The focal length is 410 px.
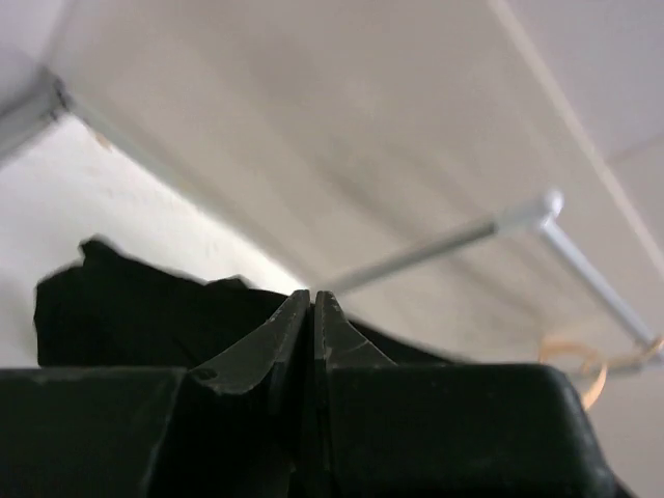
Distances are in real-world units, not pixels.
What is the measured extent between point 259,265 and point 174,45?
0.392 meters

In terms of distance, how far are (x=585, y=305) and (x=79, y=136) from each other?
903 millimetres

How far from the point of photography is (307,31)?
0.511 m

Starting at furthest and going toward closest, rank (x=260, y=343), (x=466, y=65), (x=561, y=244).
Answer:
(x=466, y=65)
(x=561, y=244)
(x=260, y=343)

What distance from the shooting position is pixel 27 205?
531mm

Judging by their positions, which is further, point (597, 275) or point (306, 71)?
point (306, 71)

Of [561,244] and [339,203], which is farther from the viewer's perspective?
[339,203]

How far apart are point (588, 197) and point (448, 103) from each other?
0.825 ft

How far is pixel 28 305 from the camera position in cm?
48.2

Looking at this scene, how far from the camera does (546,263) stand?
2.228 ft

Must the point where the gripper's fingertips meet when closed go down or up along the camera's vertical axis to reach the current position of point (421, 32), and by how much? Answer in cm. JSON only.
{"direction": "up", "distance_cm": 28.5}

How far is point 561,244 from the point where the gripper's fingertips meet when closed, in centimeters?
35.7

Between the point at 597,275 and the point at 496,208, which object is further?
the point at 496,208

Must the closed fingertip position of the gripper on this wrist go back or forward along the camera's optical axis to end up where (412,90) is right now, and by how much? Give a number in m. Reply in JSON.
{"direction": "forward", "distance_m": 0.385}

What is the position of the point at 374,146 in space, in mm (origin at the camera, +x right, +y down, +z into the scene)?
(58, -160, 600)

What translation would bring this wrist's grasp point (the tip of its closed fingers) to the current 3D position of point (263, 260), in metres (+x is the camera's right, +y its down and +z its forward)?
(-0.135, -0.004, 0.645)

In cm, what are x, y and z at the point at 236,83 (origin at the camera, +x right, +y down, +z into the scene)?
(-14.1, -24.5, 57.7)

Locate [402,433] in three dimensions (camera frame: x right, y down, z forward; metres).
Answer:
(0.005, 0.014, 0.031)

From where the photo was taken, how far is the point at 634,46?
440mm

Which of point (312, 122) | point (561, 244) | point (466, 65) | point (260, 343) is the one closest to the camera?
point (260, 343)

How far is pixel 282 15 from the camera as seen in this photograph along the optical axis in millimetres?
504

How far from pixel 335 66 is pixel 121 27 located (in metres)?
0.303

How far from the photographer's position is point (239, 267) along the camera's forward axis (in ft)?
2.440

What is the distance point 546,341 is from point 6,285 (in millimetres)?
887

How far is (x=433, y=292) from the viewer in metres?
0.780

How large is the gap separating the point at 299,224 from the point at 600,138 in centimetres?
47.0

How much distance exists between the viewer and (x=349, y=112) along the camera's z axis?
0.573m
